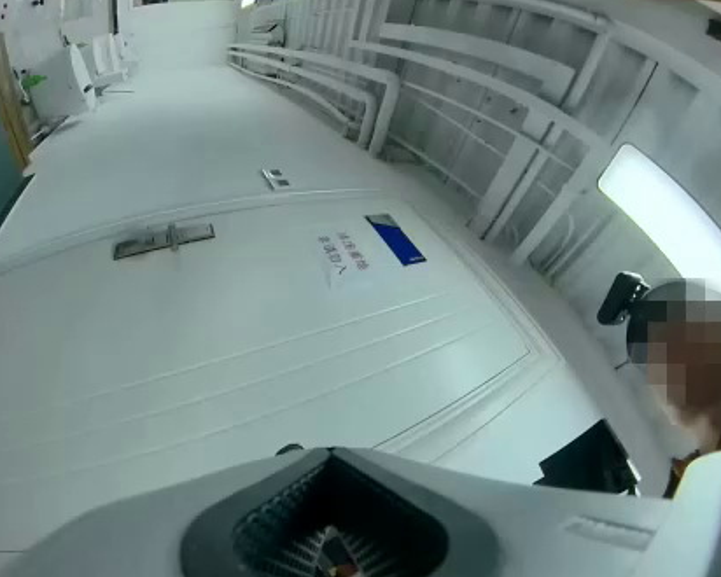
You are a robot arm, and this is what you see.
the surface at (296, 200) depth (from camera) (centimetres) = 106
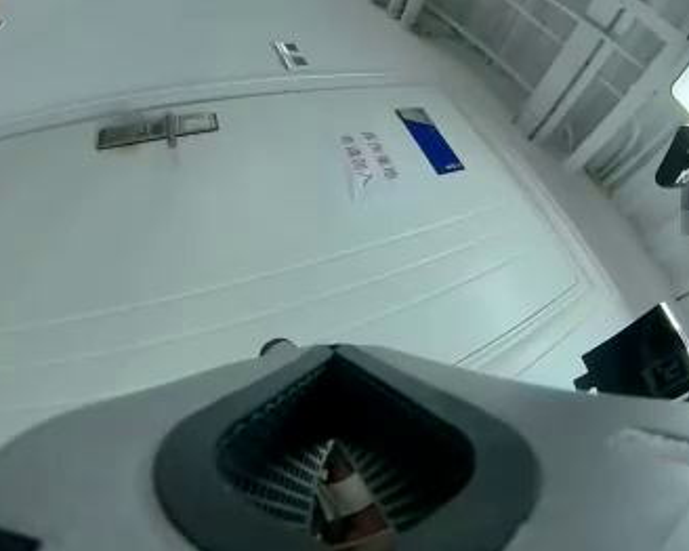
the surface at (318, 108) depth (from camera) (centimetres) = 90
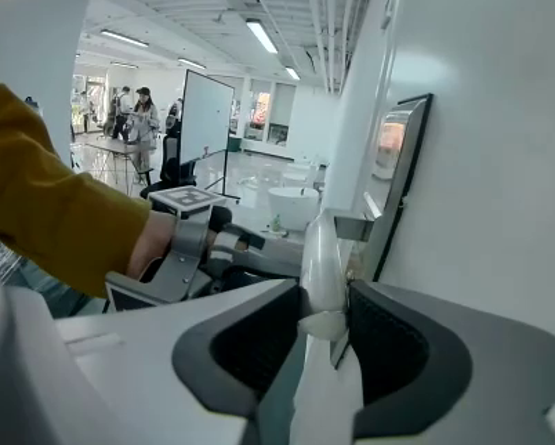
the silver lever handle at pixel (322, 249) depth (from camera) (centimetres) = 13
